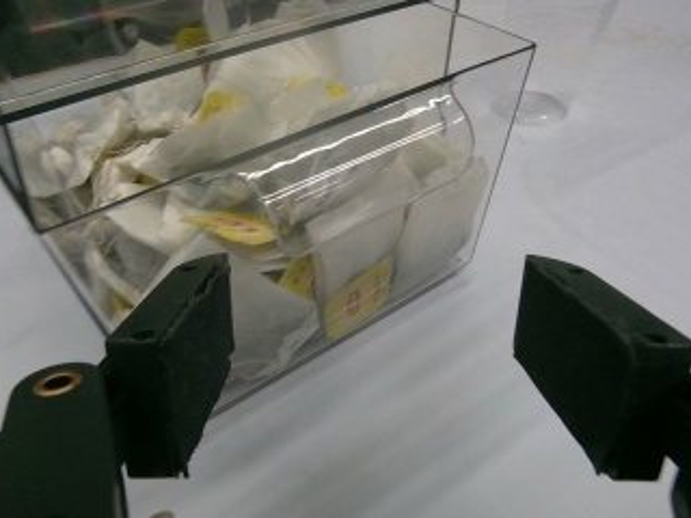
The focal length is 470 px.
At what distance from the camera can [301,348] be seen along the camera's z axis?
0.592ft

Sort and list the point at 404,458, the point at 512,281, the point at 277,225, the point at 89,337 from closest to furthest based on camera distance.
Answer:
the point at 277,225
the point at 404,458
the point at 89,337
the point at 512,281

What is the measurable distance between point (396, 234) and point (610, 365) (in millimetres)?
104

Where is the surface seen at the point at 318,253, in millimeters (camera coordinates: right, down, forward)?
(-9, -2, 152)

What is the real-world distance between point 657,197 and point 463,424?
0.181 meters

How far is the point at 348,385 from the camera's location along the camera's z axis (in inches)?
7.19

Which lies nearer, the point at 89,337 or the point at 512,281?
the point at 89,337

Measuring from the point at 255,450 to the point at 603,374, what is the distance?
4.98 inches

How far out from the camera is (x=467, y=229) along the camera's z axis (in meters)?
0.203

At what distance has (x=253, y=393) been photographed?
180 mm

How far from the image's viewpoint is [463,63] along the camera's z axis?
0.570 feet

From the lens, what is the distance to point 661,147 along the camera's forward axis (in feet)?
0.955

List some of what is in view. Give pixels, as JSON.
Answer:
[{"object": "clear box", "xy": [240, 162]}]

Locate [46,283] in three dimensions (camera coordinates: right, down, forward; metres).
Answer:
(-0.144, 0.012, 0.219)

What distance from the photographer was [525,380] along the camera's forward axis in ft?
0.602

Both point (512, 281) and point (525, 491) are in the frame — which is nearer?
point (525, 491)

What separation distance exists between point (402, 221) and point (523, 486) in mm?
98

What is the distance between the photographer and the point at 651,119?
12.31 inches
